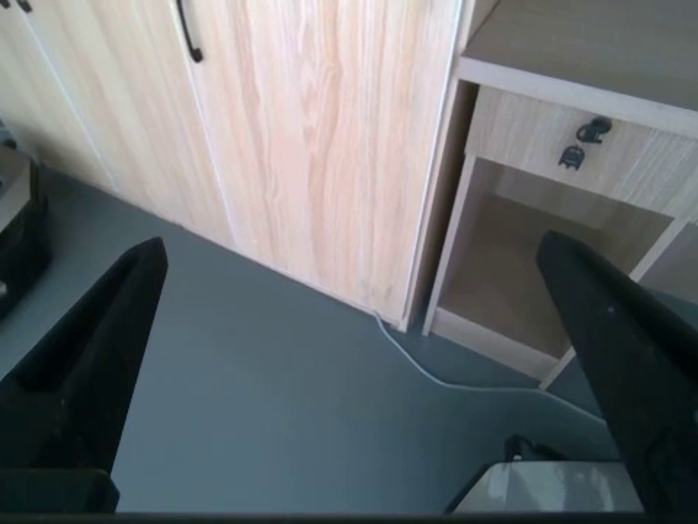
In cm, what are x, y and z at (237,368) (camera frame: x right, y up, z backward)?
(-25.3, -24.3, -105.4)

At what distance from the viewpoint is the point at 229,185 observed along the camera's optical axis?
96.2 cm

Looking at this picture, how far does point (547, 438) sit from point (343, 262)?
0.56m

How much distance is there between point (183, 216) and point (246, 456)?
57.9 centimetres

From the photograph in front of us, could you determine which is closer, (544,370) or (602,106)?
(602,106)

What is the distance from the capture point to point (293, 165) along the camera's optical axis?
0.83 m

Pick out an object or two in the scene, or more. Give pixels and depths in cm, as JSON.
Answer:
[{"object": "floor", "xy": [277, 377], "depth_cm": 104.9}]

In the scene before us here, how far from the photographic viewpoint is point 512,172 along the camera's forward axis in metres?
1.18

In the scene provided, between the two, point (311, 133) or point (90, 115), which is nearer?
point (311, 133)

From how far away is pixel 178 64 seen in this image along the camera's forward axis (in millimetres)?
779

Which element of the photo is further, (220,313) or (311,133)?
(220,313)

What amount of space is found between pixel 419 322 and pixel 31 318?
930mm

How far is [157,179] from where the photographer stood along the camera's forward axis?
3.518 ft

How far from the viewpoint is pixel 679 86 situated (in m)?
0.58

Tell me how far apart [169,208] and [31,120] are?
434mm

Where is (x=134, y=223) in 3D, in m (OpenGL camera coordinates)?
(-0.596, 0.107, -1.270)

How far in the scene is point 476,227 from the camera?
3.934 ft

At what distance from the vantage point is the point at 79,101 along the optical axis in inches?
38.85
